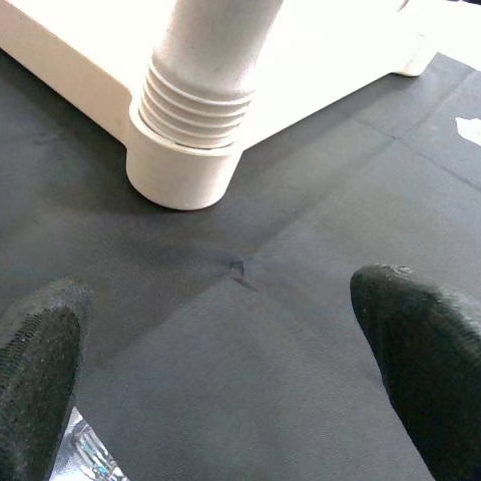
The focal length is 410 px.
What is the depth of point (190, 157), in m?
0.186
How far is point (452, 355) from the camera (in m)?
0.068
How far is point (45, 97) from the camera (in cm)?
25.2
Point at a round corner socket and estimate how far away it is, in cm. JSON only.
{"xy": [181, 173], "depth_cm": 19.4}
